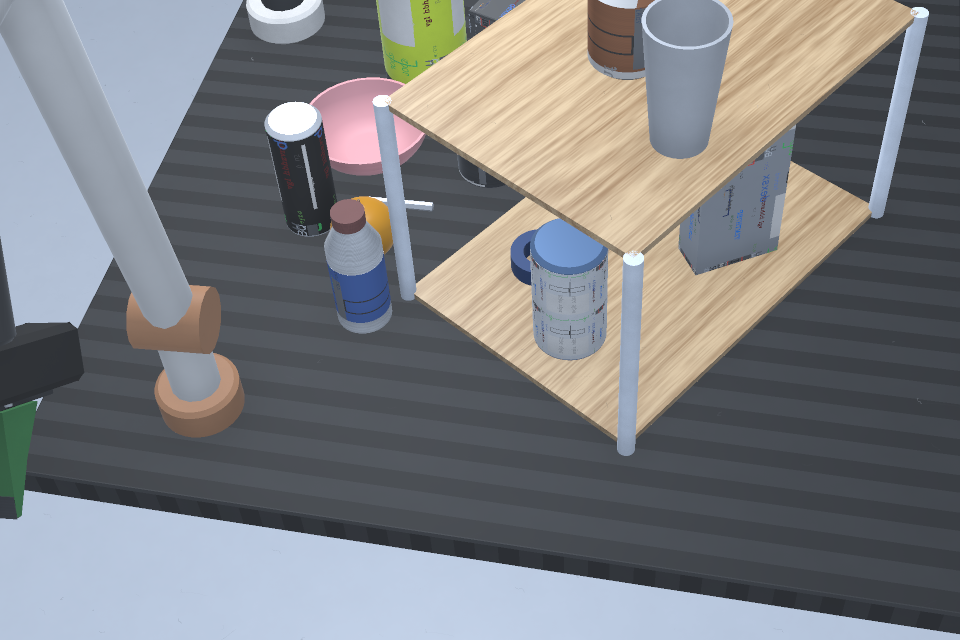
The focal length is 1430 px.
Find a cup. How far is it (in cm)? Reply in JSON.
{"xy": [684, 71], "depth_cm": 102.7}
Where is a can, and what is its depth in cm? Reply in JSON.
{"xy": [301, 167], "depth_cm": 132.9}
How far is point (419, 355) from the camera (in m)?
1.299
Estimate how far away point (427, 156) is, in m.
1.469
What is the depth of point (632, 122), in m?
1.133
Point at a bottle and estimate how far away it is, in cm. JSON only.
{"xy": [357, 269], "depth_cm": 125.4}
